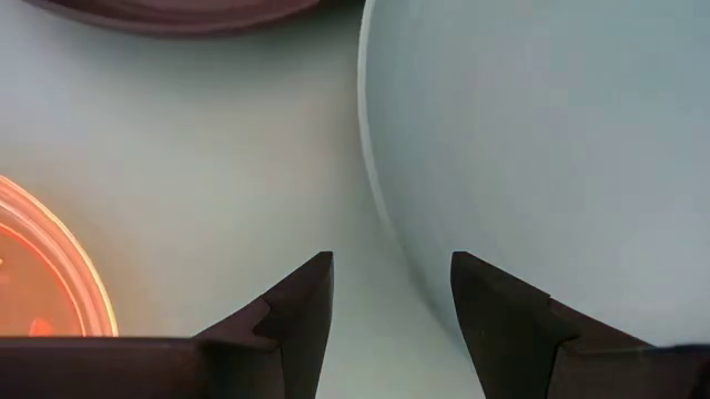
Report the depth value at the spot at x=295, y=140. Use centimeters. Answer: ~15.4 centimeters
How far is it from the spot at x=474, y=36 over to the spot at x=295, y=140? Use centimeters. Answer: ~9.7 centimeters
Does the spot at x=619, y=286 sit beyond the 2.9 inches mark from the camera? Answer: yep
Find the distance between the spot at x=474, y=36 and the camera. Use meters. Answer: ~0.167 meters
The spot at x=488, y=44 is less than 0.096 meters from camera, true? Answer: nope
